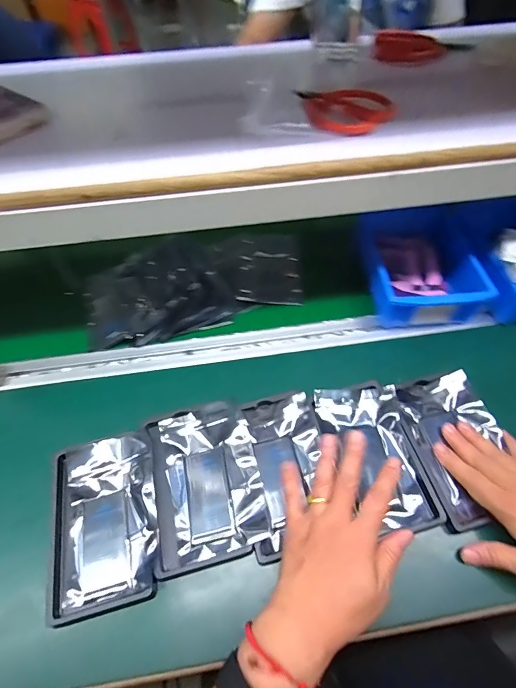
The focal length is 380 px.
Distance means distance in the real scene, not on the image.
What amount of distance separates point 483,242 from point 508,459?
296mm

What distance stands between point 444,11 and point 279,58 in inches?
27.73

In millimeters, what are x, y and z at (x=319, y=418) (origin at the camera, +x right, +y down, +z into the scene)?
(69, 84, 423)

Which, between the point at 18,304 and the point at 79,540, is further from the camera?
the point at 18,304

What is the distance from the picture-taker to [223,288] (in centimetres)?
55.7

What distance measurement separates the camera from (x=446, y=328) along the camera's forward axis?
0.51 meters

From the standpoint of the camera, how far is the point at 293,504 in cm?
34.9

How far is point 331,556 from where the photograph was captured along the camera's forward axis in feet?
0.98

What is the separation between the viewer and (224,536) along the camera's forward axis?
0.36 metres

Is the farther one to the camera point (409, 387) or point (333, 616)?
point (409, 387)

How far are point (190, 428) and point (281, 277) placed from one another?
0.927 ft

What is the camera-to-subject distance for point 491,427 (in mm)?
411

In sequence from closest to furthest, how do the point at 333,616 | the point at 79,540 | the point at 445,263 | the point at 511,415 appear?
the point at 333,616 → the point at 79,540 → the point at 445,263 → the point at 511,415

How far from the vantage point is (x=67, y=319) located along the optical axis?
2.016ft

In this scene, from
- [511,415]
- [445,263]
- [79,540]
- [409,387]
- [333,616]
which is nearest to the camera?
[333,616]

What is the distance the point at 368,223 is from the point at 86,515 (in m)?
0.52

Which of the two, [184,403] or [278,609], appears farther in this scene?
[184,403]

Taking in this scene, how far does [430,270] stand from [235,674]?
20.03 inches

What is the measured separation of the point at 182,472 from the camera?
15.72 inches

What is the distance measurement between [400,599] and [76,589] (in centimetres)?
32.3

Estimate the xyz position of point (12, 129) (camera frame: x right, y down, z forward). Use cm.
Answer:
(-23.8, -20.8, 36.8)

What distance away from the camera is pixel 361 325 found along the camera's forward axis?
0.52 meters

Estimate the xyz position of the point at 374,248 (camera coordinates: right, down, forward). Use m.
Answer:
(0.173, -0.142, 0.563)
